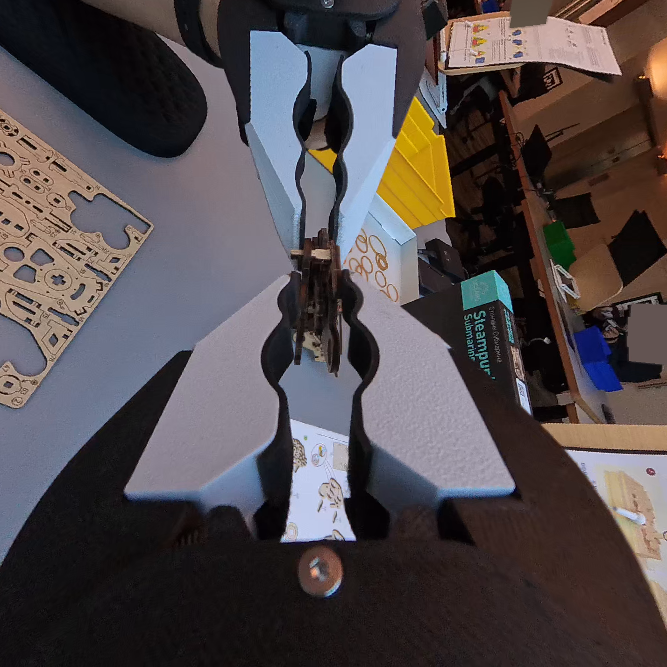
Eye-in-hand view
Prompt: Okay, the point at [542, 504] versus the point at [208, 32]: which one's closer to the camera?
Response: The point at [542, 504]

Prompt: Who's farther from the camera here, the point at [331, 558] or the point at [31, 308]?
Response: The point at [31, 308]

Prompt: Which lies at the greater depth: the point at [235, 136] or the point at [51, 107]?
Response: The point at [235, 136]

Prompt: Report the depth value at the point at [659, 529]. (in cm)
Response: 34.8 centimeters

